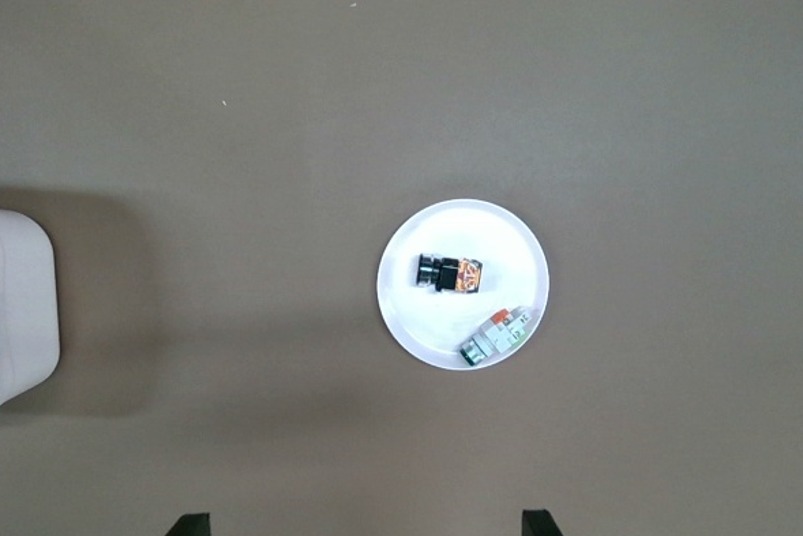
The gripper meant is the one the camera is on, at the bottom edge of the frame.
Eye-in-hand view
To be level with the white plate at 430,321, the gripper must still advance 43 centimeters.
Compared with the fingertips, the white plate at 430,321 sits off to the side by 5 centimeters to the right.
